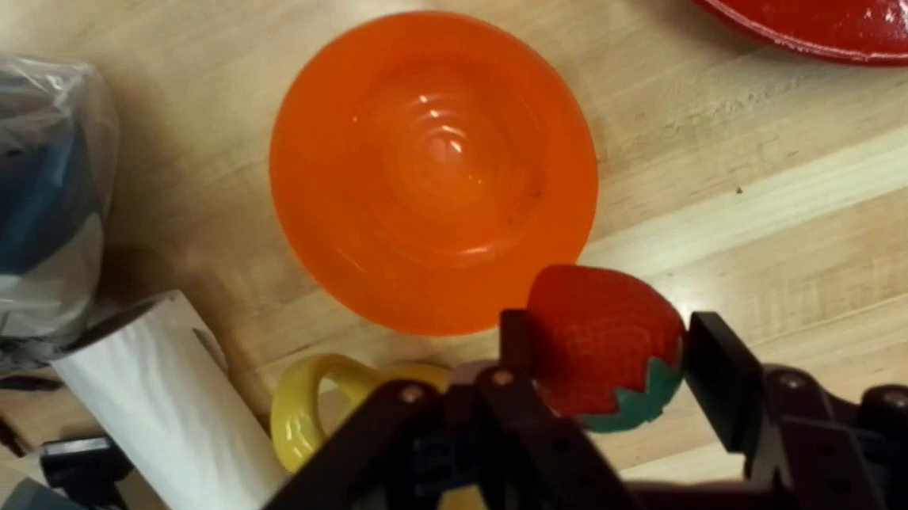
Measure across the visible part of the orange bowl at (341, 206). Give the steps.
Actual span ≈ 13.3 cm
Opposite edges: (307, 272), (552, 68)
Apparent span = √((552 − 307)² + (272 − 68)²) = 319 px
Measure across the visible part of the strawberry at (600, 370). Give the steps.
Actual span ≈ 4.6 cm
Opposite edges: (595, 432), (609, 269)
Apparent span = √((609 − 595)² + (432 − 269)²) = 164 px
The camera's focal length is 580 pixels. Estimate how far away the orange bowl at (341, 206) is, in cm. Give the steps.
Distance from the camera = focal length × actual span ÷ apparent span = 580 × 13.3 ÷ 319 = 24.2 cm
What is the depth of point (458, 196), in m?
0.260
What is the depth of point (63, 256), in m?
0.217
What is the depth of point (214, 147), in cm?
25.7
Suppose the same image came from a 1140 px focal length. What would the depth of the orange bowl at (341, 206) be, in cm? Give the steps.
Distance from the camera = focal length × actual span ÷ apparent span = 1140 × 13.3 ÷ 319 = 47.5 cm
